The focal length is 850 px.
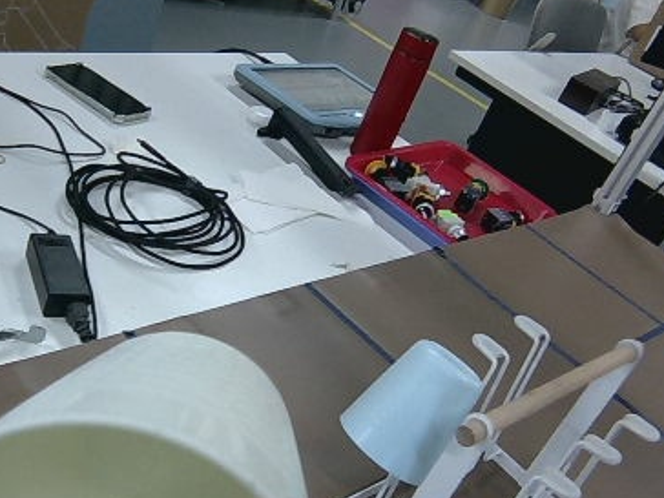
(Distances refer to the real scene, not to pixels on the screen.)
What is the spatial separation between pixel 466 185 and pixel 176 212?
1.880ft

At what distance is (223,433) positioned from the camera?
0.137 meters

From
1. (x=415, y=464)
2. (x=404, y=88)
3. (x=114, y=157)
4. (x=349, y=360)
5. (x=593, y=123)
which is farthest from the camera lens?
(x=593, y=123)

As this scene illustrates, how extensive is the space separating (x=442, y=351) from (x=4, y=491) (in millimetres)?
472

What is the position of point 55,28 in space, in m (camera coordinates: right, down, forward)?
(-0.988, -0.791, 2.984)

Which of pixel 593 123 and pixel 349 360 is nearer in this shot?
pixel 349 360

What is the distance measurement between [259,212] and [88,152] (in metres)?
0.247

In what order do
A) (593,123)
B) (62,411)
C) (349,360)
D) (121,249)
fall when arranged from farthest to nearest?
(593,123)
(121,249)
(349,360)
(62,411)

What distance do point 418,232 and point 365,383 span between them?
18.55 inches

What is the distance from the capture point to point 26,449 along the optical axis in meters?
0.174

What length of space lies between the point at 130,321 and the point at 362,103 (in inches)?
32.47

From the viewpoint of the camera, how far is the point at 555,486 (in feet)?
1.747

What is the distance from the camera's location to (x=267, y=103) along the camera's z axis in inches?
57.80

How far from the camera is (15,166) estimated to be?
1.033 meters

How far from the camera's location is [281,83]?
59.92 inches

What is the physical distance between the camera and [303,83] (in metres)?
1.560

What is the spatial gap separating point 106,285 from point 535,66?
1.766 m

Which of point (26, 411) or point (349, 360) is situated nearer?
point (26, 411)

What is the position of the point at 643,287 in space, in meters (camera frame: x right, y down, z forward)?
(0.442, 0.056, 1.250)

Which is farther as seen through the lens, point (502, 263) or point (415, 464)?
point (502, 263)

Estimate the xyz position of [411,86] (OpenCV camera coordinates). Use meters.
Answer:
(0.126, -0.260, 1.387)

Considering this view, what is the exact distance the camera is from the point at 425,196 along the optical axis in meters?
1.342

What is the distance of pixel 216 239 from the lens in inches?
41.76
